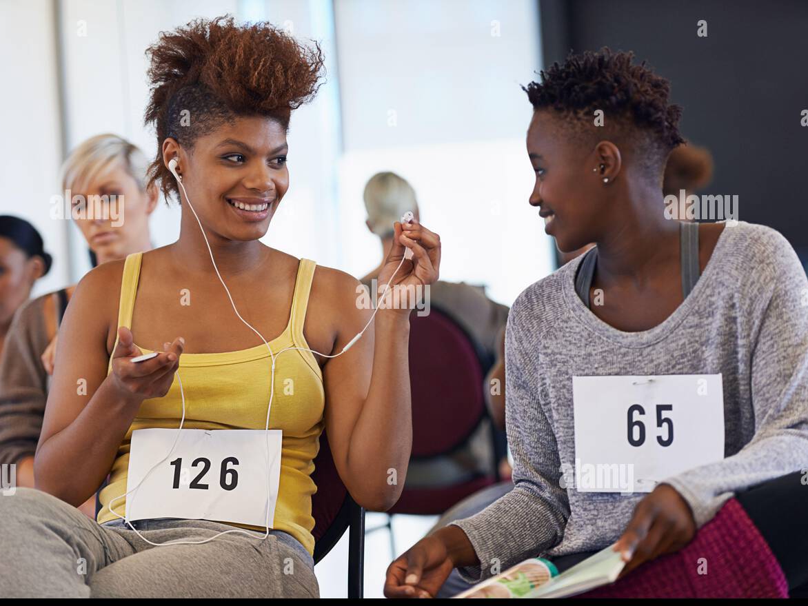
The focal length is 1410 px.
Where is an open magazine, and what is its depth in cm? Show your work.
Position in the image: (550, 578)
Endpoints: (456, 596), (623, 564)
Size in pixels = sqrt((623 - 456)^2 + (596 - 564)^2) = 170 px
True size: about 20.9 cm
Distance from the camera = focal length * true size / size in pixels = 1410 * 20.9 / 170 = 173.3 cm
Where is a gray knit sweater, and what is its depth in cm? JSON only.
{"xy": [695, 338], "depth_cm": 190.3}
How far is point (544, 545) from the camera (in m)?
1.996
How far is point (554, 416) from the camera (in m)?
1.990
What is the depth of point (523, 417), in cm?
203.1
